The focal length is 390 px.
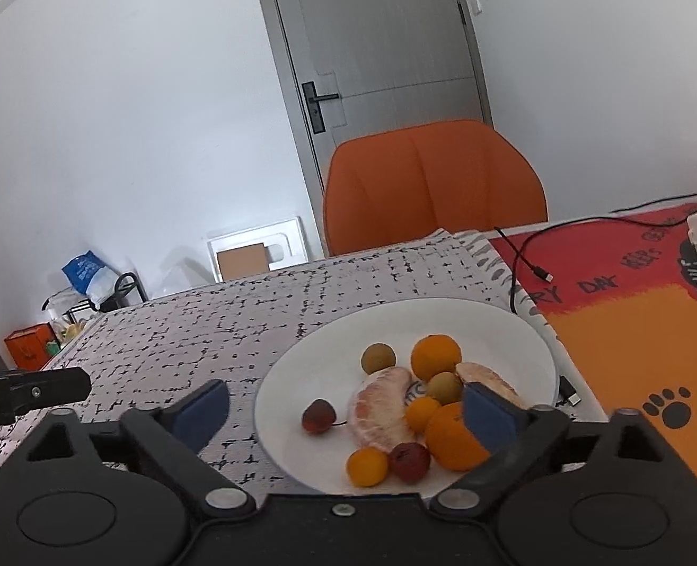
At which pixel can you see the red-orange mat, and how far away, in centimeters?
(623, 322), 30.2 centimeters

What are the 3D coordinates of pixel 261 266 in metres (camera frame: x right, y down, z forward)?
(-0.406, -0.080, 1.825)

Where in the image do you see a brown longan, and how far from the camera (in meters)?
(378, 357), 0.308 meters

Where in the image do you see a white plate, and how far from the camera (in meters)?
(501,324), 0.287 meters

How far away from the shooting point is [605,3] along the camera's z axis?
0.589m

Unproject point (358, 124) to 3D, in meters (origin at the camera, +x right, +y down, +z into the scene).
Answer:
(0.043, -0.692, 1.634)

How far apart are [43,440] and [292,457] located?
17.9 cm

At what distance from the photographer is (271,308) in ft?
1.564

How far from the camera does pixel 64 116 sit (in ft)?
5.031

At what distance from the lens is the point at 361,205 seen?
77.8cm

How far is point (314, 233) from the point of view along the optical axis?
5.994 feet

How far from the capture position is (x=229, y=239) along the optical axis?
5.960ft

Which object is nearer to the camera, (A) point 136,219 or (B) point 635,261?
(B) point 635,261

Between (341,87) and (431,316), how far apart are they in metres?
1.520

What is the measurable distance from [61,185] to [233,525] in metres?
2.314

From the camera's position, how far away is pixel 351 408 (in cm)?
25.8

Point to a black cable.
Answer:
(520, 255)

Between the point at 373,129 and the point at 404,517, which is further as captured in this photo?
the point at 373,129

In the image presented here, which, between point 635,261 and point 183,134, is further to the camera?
point 183,134

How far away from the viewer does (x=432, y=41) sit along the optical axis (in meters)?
1.480

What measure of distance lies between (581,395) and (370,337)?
17.8cm
